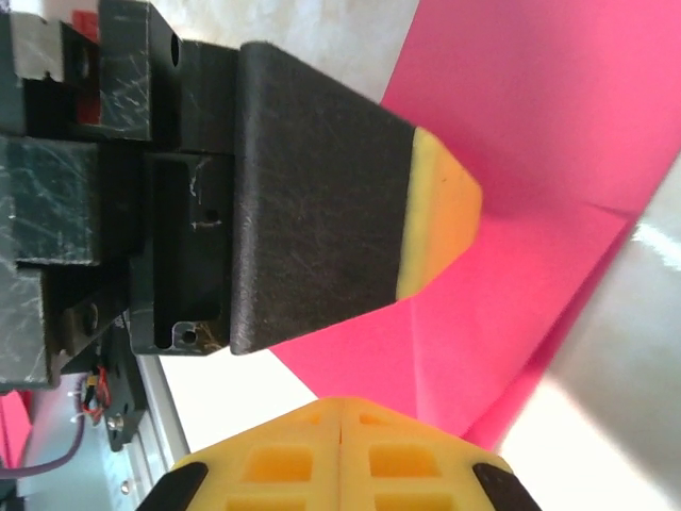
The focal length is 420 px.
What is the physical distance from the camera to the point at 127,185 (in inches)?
2.68

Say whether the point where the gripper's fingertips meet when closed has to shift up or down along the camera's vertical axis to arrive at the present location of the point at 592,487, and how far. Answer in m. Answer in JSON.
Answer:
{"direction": "down", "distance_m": 0.022}

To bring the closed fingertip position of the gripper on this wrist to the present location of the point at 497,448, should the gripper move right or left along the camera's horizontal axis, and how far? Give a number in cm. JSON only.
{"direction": "right", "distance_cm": 4.5}

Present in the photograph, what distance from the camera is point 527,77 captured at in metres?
0.12

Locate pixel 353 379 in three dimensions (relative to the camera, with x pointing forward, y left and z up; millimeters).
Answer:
(163, -5, -47)

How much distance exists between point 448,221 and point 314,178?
0.113 ft

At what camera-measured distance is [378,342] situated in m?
0.16

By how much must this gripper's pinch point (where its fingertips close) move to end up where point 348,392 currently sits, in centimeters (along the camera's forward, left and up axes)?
(7.1, -0.2, -1.7)

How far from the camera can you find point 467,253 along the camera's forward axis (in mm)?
132

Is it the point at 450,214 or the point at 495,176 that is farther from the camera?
the point at 495,176

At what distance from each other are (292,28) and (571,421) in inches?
8.00

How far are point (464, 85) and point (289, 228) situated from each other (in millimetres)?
95

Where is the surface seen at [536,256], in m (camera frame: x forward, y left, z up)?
(0.117, -0.055, 0.001)

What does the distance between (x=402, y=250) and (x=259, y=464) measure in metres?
0.05

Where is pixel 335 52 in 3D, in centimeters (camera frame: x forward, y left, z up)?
(18.2, 0.2, 9.1)

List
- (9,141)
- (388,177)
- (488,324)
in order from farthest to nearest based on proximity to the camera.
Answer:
(488,324) → (388,177) → (9,141)

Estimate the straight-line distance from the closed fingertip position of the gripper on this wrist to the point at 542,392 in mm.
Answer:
58

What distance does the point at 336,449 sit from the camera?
0.220ft

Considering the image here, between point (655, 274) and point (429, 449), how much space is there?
0.07m

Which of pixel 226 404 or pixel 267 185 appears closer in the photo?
pixel 267 185

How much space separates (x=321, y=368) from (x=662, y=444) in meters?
0.12

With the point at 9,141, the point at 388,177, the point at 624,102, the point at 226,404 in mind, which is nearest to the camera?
the point at 9,141

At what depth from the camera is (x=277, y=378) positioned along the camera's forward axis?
19.7 centimetres

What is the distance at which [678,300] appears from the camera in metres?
0.09

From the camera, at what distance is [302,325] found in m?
0.08

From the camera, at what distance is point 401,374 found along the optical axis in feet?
0.48
